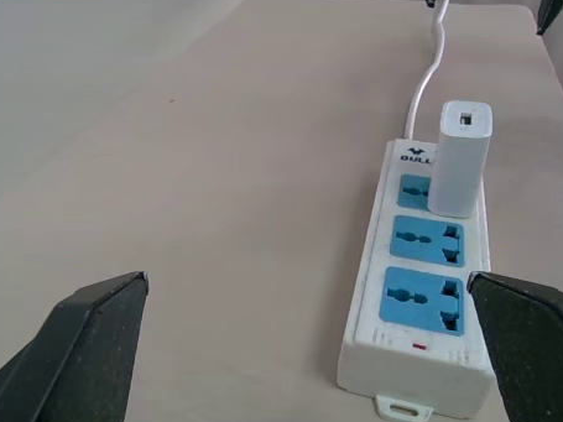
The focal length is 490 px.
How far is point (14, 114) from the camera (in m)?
0.419
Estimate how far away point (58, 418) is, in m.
0.062
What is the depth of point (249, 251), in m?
0.277
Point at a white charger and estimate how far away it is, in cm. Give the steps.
Position in the image: (465, 121)
Opposite edges: (452, 217), (470, 102)
Span in pixels = √((470 - 452)² + (217 - 102)²) = 116 px
Real span ≈ 5.4 cm
Distance = focal length × real span / span in pixels = 490 × 5.4 / 116 = 22.8 cm
